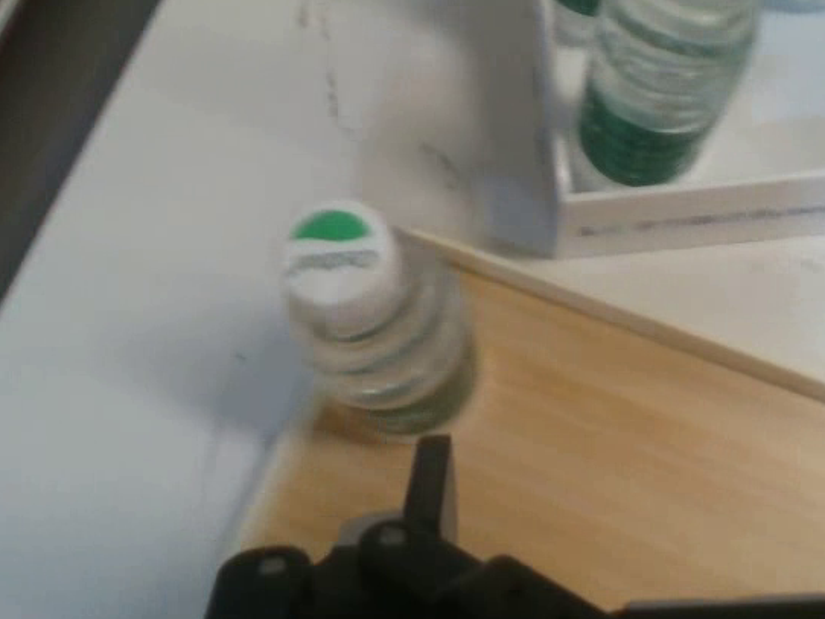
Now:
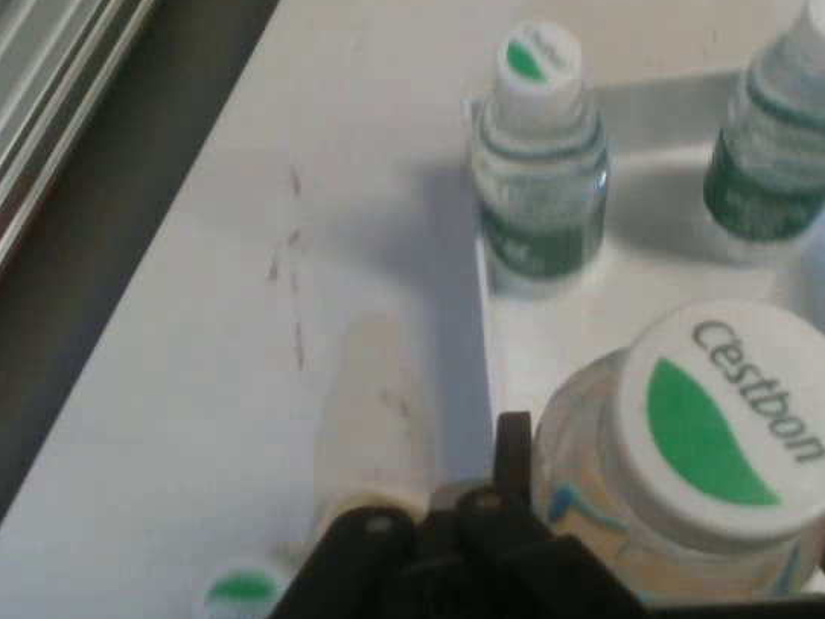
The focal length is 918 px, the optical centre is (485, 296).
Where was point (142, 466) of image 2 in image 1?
[170, 215]
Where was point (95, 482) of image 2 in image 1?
[120, 231]
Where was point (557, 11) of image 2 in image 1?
out of view
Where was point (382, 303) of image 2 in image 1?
[421, 53]
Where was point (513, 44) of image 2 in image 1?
out of view
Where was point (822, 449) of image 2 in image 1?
out of view
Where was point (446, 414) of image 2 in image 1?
[492, 167]
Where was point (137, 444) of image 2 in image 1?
[164, 193]
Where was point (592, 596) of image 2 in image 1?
on the gripper
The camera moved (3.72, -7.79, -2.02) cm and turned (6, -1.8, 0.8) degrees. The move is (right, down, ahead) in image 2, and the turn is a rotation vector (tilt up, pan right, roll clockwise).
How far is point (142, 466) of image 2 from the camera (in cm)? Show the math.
Match in image 1: (170, 215)
Lens distortion: small
Corrected for the turn = (170, 215) rotated by (-6, 1.8, -0.8) degrees = (203, 316)
Parallax in y = 316 - 466 = -150 px
Pixels from centre = 316 - 296 = 20 px
Depth = (focal length * move down - pixels from centre * move ahead) / parallax = (918 * (-7.79) - 20 * (-2.02)) / (-150) = (-7151.22 - (-40.4)) / (-150) = -7110.82 / (-150) = 47.4 cm
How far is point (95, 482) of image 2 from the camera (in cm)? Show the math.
Match in image 1: (120, 231)
Lens distortion: small
Corrected for the turn = (120, 231) rotated by (-6, 1.8, -0.8) degrees = (153, 332)
Parallax in y = 332 - 482 = -150 px
Pixels from centre = 332 - 296 = 36 px
Depth = (focal length * move down - pixels from centre * move ahead) / parallax = (918 * (-7.79) - 36 * (-2.02)) / (-150) = (-7151.22 - (-72.72)) / (-150) = -7078.5 / (-150) = 47.2 cm
